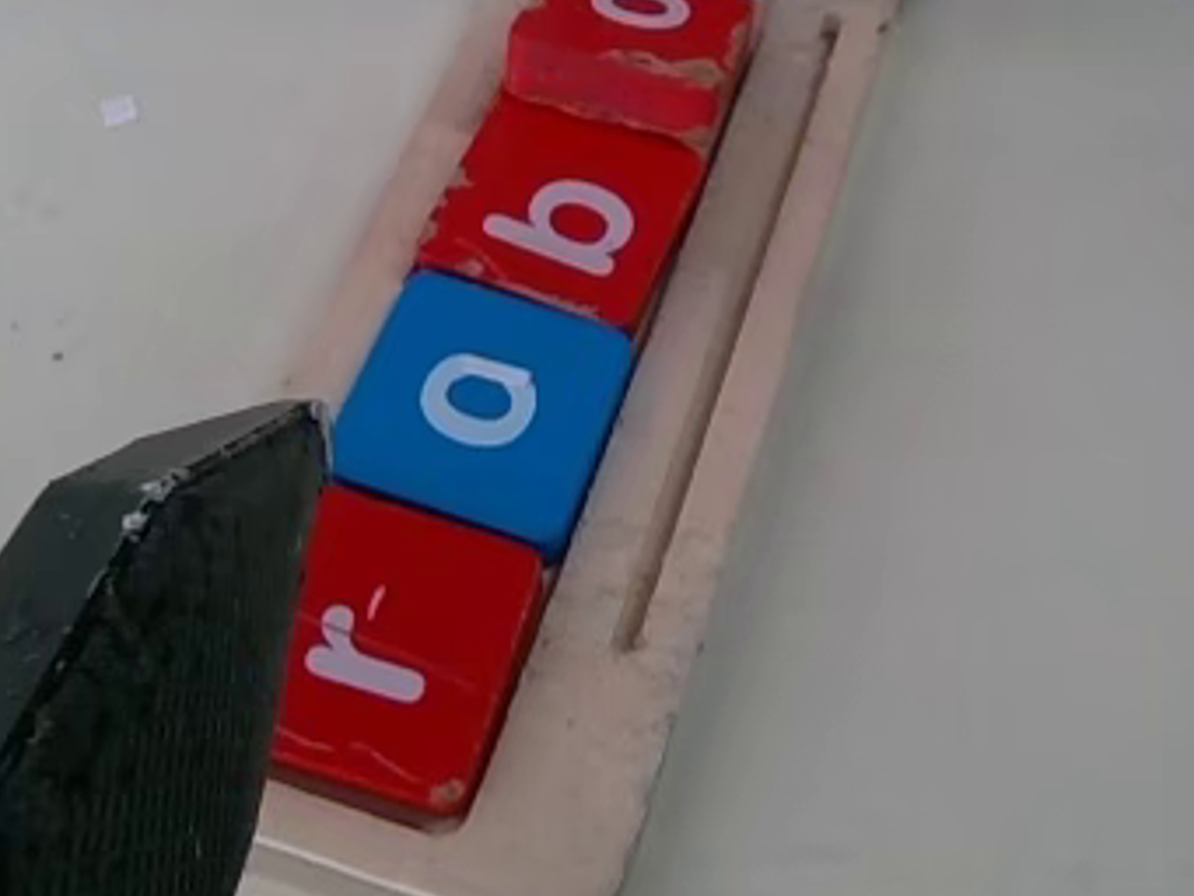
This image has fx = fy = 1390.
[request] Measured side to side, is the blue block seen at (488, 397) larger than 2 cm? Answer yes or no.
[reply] yes
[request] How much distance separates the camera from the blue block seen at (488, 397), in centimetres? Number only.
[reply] 17.5
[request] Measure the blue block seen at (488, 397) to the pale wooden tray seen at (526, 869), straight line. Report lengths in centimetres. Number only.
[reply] 5.7
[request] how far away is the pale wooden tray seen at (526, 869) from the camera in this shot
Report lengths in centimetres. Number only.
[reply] 15.2
